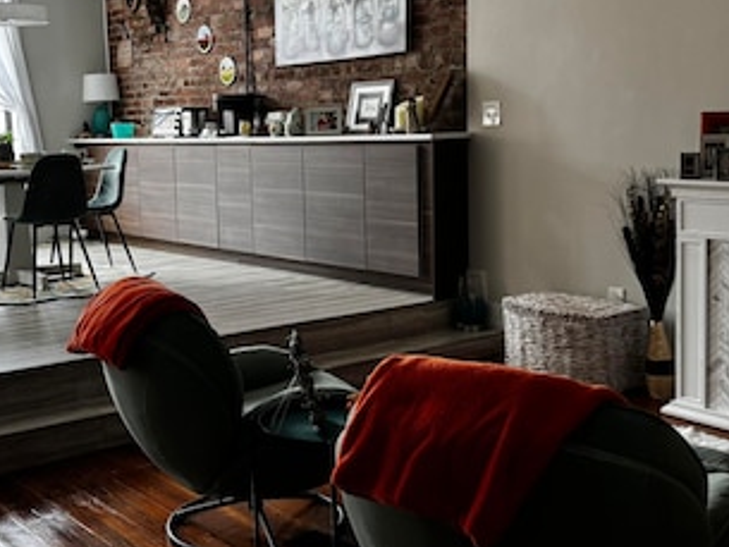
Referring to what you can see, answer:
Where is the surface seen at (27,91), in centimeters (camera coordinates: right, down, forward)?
(-295, -159, 886)

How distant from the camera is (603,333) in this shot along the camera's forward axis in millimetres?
4987

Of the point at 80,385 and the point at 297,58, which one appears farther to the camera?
the point at 297,58

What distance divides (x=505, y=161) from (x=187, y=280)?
227cm

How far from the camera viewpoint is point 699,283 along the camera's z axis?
4.51 metres

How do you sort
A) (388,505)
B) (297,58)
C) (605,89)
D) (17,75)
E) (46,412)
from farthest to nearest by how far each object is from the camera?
1. (17,75)
2. (297,58)
3. (605,89)
4. (46,412)
5. (388,505)

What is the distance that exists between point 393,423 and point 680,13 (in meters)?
3.51

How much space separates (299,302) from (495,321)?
111 centimetres

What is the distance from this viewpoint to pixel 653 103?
5042 mm

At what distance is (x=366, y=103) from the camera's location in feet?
21.8

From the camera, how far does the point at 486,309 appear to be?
19.3ft

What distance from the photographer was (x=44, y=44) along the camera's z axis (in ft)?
29.6

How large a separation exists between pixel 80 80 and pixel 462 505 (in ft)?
26.7

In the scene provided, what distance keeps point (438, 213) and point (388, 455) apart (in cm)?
397

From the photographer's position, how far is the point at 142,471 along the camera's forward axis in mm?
4080

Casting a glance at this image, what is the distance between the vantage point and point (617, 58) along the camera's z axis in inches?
203

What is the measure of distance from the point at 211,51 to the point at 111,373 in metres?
5.48

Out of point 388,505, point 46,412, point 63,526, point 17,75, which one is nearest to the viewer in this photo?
point 388,505

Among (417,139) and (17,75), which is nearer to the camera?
(417,139)

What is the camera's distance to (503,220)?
5.88m

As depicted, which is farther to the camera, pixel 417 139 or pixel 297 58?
pixel 297 58

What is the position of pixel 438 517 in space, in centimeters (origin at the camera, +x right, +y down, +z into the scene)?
(13, 44, 193)

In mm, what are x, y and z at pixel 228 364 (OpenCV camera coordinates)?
(-375, 248, 2842)
